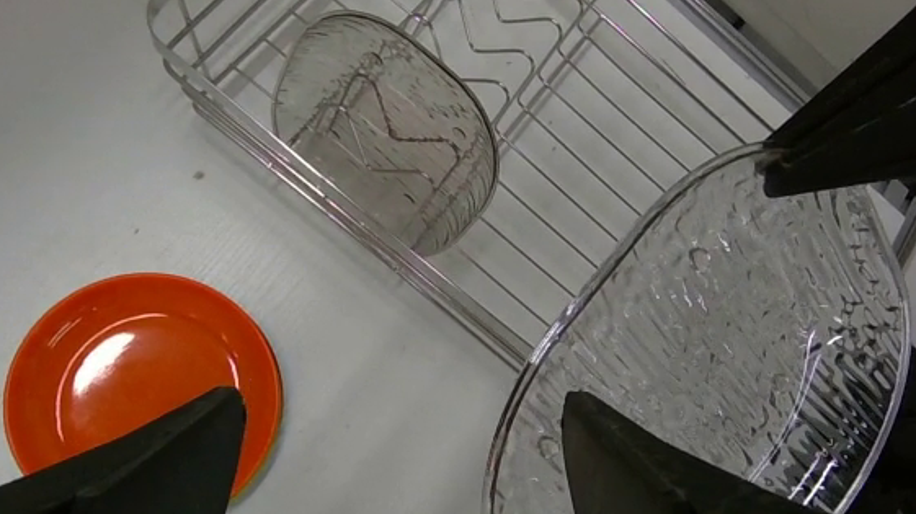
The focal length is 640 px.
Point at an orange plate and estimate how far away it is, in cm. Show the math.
Pixel: (128, 350)
Endpoints: (12, 364), (282, 394)
Apparent size = √((282 − 12)² + (394 − 364)²) = 272 px
True size ≈ 15.1 cm
Distance from the camera = focal length × true size / apparent size = 640 × 15.1 / 272 = 35.5 cm
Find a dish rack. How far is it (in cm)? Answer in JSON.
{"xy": [609, 82], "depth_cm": 52.7}
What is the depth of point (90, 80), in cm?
42.2
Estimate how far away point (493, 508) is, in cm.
16.0
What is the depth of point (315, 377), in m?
0.43
